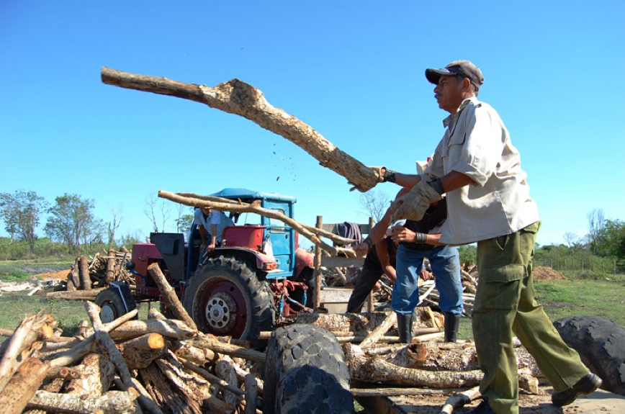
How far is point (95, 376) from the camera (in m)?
2.871
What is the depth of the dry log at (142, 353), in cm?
317.8
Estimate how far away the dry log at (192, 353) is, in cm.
351.2
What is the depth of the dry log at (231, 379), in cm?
356.8
